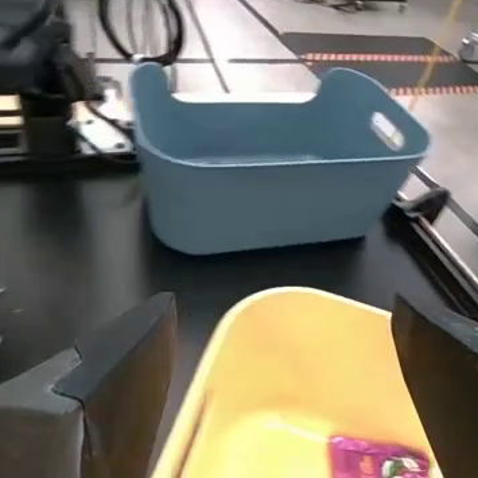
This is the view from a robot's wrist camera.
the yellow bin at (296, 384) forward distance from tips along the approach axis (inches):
5.6
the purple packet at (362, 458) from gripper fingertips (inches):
9.1
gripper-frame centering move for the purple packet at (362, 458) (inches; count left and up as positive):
-2.7, -7.2
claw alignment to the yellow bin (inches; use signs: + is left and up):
-1.0, -5.4
